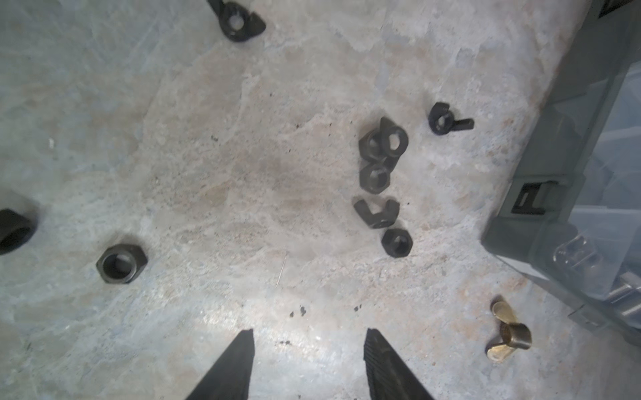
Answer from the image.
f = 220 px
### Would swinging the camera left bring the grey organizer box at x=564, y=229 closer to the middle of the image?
no

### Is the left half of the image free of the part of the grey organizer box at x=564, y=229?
yes

